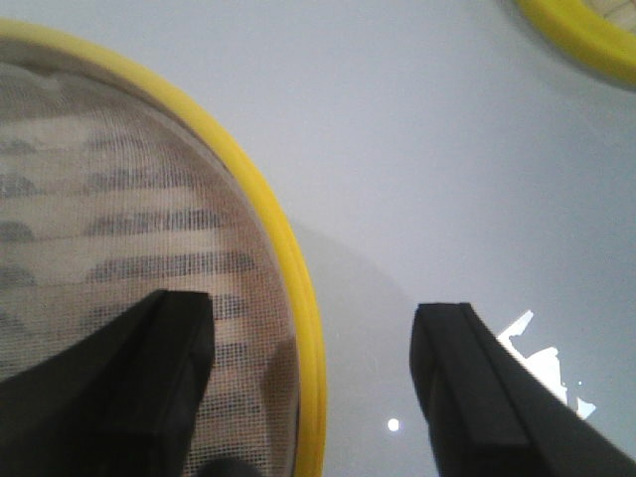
I'd like the distance from the camera to the spot at [579, 347].
9.7 inches
I'd like the distance from the camera to the spot at [195, 179].
6.8 inches
I'd like the distance from the camera to the spot at [67, 251].
6.3 inches
I'd like the distance from the camera to the spot at [475, 153].
10.6 inches
I'd like the distance from the camera to the spot at [109, 408].
2.9 inches
I'd like the distance from the camera to the spot at [458, 45].
11.1 inches
Can you measure the spot at [67, 251] to the spot at [579, 347]?
9.3 inches
What's the range from the camera to the spot at [236, 411]?
6.4 inches
